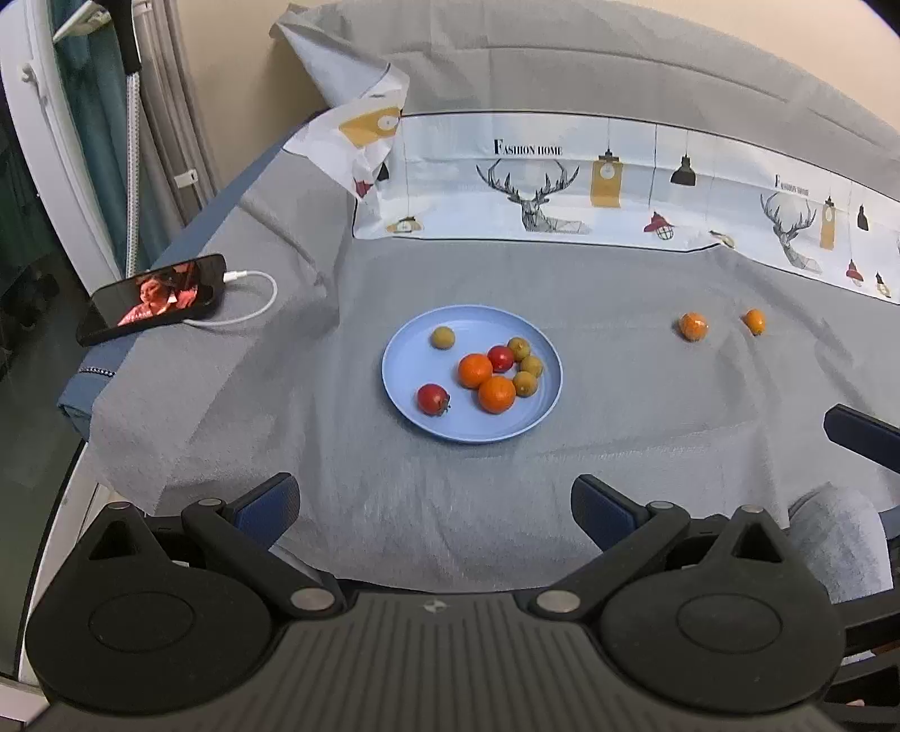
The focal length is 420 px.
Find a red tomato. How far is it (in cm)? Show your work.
Position in the image: (432, 397)
Endpoints: (421, 387), (444, 411)
Size in pixels = sqrt((444 - 421)**2 + (411 - 387)**2) = 33 px
True size ~ 3.4 cm
Distance = focal length * true size / size in pixels = 420 * 3.4 / 33 = 43.3 cm
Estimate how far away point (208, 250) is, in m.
0.357
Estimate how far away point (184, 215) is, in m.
0.768
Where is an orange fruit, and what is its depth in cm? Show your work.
Position in the image: (498, 392)
Endpoints: (488, 411), (504, 376)
Size in pixels = sqrt((504 - 488)**2 + (411 - 376)**2) = 38 px
True size ~ 3.8 cm
Distance = focal length * true size / size in pixels = 420 * 3.8 / 38 = 42.0 cm
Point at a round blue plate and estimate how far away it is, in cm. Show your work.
Position in the image: (410, 362)
Endpoints: (382, 374), (562, 374)
Size in pixels = 562 - 382 = 180 px
True size ~ 19.2 cm
Distance = focal length * true size / size in pixels = 420 * 19.2 / 180 = 44.8 cm
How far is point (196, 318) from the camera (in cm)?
31.0
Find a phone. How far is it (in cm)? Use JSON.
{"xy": [183, 290], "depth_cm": 31.3}
